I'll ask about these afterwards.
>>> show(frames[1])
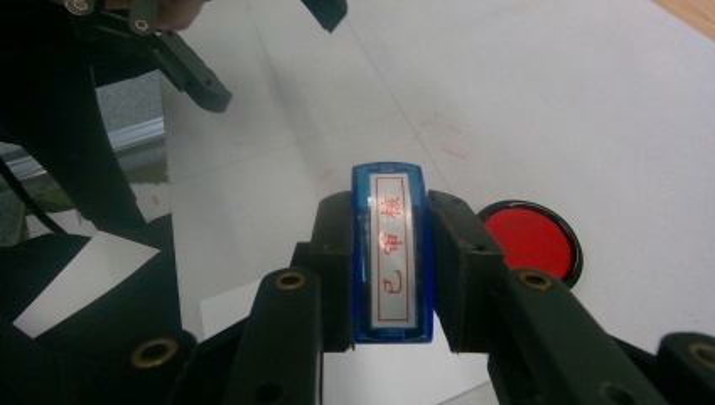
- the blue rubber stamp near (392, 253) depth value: 8.6 cm.
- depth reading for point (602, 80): 32.0 cm.
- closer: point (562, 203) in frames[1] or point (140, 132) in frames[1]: Point (562, 203) in frames[1].
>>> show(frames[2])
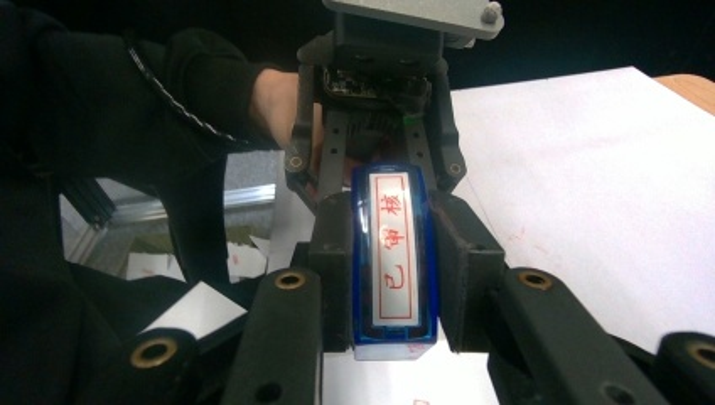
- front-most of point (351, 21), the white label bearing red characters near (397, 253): The white label bearing red characters near (397, 253).
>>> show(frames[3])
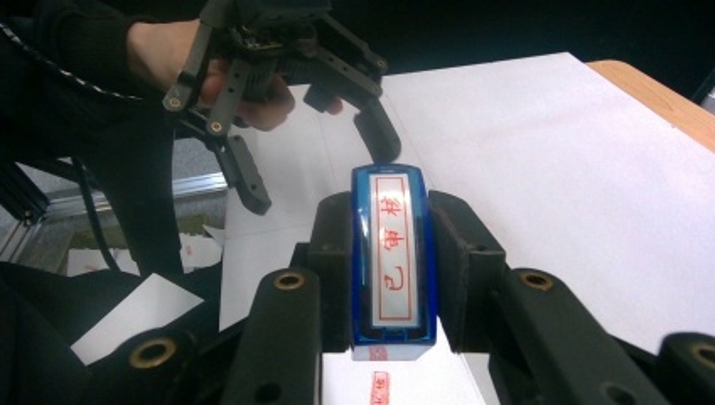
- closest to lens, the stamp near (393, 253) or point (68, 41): The stamp near (393, 253).
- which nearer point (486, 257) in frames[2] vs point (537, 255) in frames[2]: Point (486, 257) in frames[2].
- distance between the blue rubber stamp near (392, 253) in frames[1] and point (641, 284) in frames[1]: 22.0 cm.
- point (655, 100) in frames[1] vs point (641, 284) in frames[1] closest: Point (641, 284) in frames[1].
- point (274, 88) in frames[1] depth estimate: 34.0 cm.
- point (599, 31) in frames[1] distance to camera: 35.6 cm.
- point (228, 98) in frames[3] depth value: 19.4 cm.
